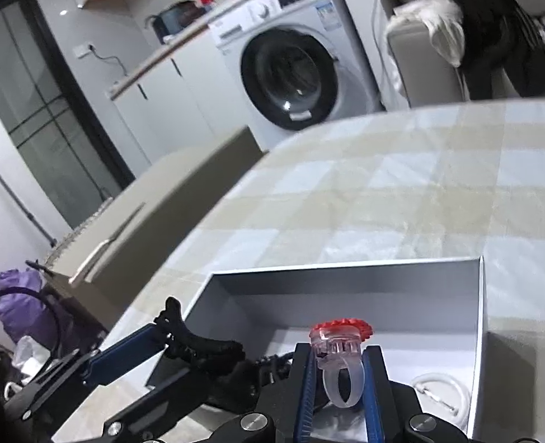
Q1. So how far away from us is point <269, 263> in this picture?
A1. Roughly 0.33 m.

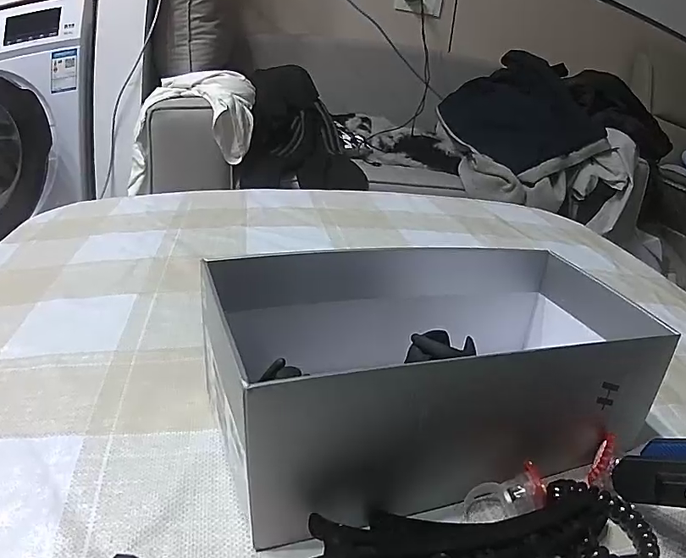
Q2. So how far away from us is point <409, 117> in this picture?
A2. Roughly 1.55 m.

